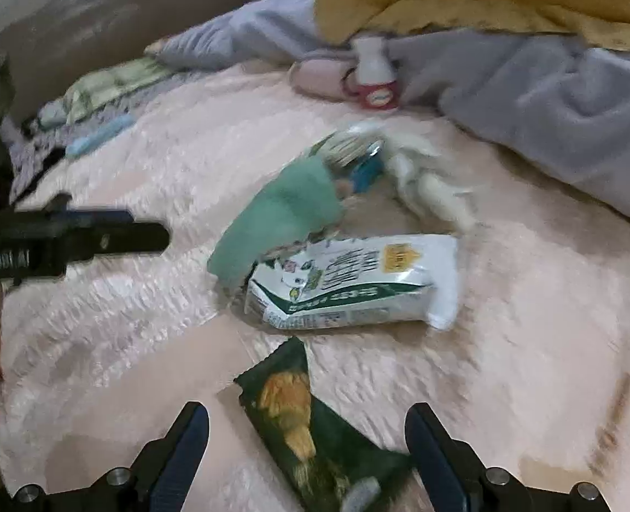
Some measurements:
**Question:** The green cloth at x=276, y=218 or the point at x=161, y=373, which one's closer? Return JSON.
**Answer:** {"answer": "point at x=161, y=373"}

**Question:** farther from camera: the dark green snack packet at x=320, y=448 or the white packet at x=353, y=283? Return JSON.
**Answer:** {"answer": "white packet"}

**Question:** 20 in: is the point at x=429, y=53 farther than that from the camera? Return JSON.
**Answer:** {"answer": false}

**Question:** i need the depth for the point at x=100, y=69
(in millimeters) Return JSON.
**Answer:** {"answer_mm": 1199}

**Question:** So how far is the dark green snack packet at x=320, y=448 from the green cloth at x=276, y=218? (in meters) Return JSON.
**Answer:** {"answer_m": 0.141}

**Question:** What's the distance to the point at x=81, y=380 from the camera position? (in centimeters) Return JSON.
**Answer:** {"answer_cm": 18.0}

